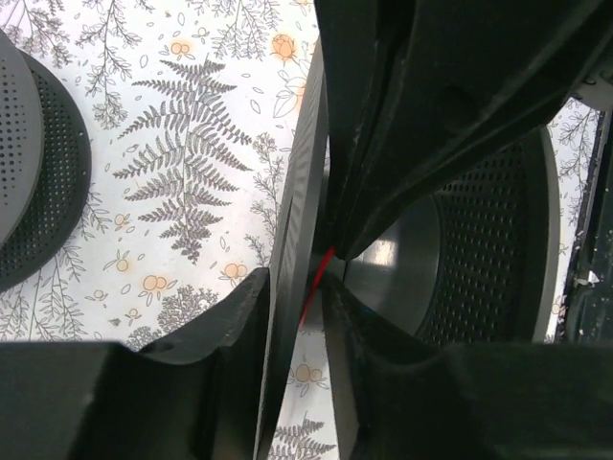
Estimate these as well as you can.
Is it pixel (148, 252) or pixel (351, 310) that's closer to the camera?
pixel (351, 310)
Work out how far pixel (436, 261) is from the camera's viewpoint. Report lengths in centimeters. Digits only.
22.2
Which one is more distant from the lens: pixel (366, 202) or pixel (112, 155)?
pixel (112, 155)
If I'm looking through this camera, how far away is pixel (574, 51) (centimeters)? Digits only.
7.0
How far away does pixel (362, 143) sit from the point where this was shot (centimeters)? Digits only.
9.1
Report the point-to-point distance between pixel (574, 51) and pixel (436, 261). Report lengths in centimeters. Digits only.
16.2
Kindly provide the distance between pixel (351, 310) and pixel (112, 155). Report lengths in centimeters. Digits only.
25.0
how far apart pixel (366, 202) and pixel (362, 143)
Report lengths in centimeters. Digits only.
1.8
